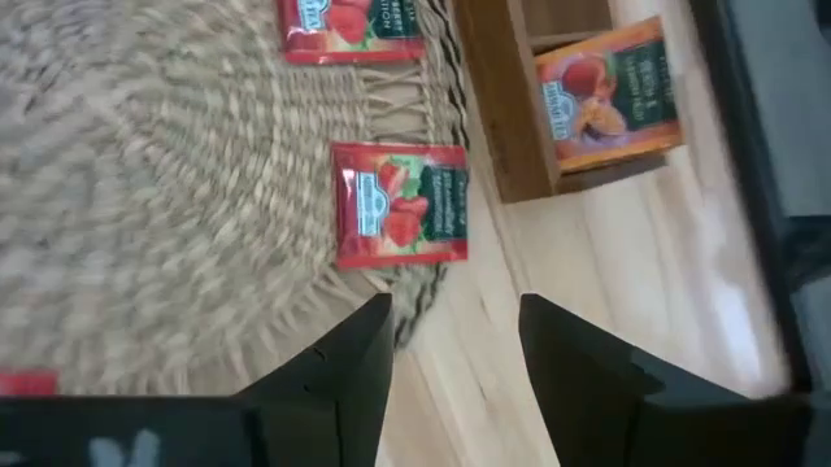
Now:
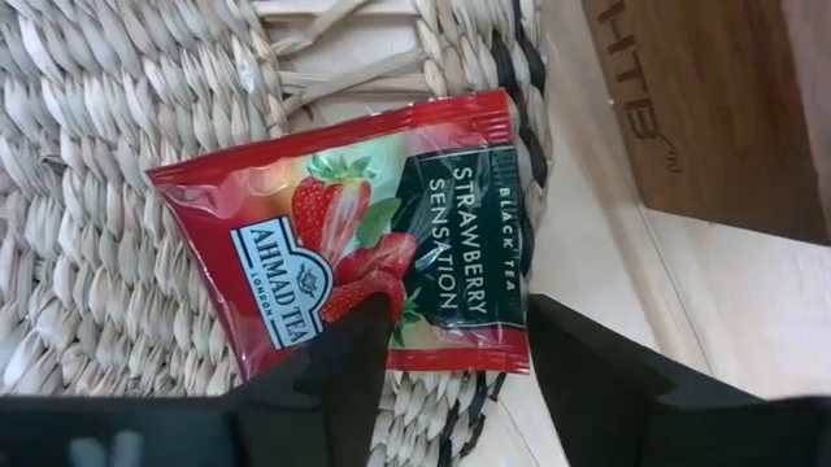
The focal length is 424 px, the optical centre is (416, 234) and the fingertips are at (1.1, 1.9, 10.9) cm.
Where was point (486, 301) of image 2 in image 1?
[452, 229]
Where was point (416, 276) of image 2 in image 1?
[425, 218]
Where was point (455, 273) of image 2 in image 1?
[441, 215]
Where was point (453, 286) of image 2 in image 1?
[440, 221]
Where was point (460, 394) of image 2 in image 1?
[428, 276]
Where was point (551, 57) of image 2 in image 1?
[471, 138]
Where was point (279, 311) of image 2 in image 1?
[364, 214]
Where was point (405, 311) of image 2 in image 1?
[418, 235]
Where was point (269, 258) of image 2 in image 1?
[366, 187]
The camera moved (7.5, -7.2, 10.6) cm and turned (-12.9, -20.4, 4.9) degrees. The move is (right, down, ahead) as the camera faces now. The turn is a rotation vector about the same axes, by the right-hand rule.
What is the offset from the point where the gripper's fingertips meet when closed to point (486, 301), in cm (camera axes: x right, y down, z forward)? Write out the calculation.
Match in image 1: (452, 229)
Lens distortion: small
Without the rotation = (452, 229) rotated by (12.9, 20.4, -4.9) degrees = (615, 114)
Parallax in y = 114 − 301 = -187 px
Pixels from centre = 114 − 234 = -120 px
Depth = (focal length × move down − pixels from centre × move ahead) ÷ parallax = (424 × (-7.2) − (-120) × 10.6) ÷ (-187) = (-3052.8 − (-1272)) ÷ (-187) = -1780.8 ÷ (-187) = 9.5 cm
Right of the camera = (x − centre x) × depth ÷ focal length = (486 − 416) × 9.5 ÷ 424 = 1.6 cm
Down from the camera = (y − centre y) × depth ÷ focal length = (301 − 234) × 9.5 ÷ 424 = 1.5 cm
From the fingertips = (right, down, depth) − fingertips = (1.6, 1.5, 9.5) − (1.1, 1.9, 10.9) = (0.5, -0.4, -1.4) cm
Between the fingers? yes
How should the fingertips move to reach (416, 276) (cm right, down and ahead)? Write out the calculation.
Match in image 1: (425, 218)
Lens distortion: small
Without the rotation = (425, 218) rotated by (12.9, 20.4, -4.9) degrees = (582, 106)
Parallax in y = 106 − 276 = -170 px
Pixels from centre = 106 − 234 = -128 px
Depth = (focal length × move down − pixels from centre × move ahead) ÷ parallax = (424 × (-7.2) − (-128) × 10.6) ÷ (-170) = (-3052.8 − (-1356.8)) ÷ (-170) = -1696 ÷ (-170) = 10.0 cm
Right of the camera = (x − centre x) × depth ÷ focal length = (416 − 416) × 10.0 ÷ 424 = 0.0 cm
Down from the camera = (y − centre y) × depth ÷ focal length = (276 − 234) × 10.0 ÷ 424 = 1.0 cm
From the fingertips = (right, down, depth) − fingertips = (0.0, 1.0, 10.0) − (1.1, 1.9, 10.9) = (-1.1, -0.9, -0.9) cm
Between the fingers? maybe
